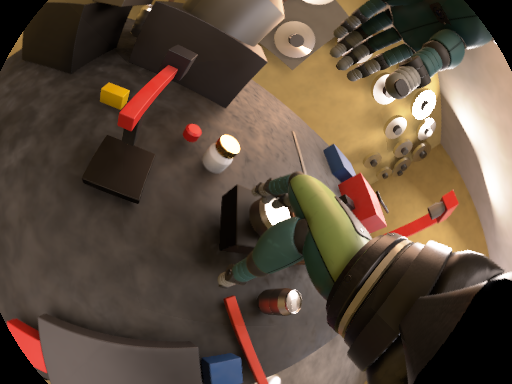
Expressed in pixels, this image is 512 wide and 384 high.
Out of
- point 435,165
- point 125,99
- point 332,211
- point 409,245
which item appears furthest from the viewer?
point 435,165

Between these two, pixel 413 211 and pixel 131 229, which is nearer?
pixel 131 229

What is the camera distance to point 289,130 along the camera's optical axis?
0.78 meters

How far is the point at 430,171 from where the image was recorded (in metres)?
2.34

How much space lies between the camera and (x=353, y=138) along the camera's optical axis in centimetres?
237.6

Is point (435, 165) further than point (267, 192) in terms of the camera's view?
Yes

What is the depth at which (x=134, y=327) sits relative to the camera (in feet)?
0.43

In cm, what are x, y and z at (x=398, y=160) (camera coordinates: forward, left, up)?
(278.6, -313.3, 69.2)

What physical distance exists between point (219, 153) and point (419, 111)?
297.7 centimetres

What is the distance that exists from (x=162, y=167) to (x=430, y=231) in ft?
13.86

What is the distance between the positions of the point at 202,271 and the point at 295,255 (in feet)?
0.67

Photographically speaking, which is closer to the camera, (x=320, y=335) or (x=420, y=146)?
(x=320, y=335)

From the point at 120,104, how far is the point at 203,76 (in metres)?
0.25

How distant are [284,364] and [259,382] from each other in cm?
8.2

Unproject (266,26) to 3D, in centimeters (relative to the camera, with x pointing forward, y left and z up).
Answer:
(30.9, -2.9, 45.2)

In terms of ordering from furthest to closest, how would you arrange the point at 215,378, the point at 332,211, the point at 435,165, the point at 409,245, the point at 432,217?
the point at 435,165 → the point at 432,217 → the point at 215,378 → the point at 332,211 → the point at 409,245

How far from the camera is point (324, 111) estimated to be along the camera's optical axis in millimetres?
1989

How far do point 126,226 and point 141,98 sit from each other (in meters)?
0.17

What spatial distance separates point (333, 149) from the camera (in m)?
0.98

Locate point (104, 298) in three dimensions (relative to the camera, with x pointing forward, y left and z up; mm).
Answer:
(125, 195, -137)

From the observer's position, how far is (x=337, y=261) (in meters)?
0.07

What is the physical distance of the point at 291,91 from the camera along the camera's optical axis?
1761 mm

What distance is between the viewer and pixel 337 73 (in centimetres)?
149.9
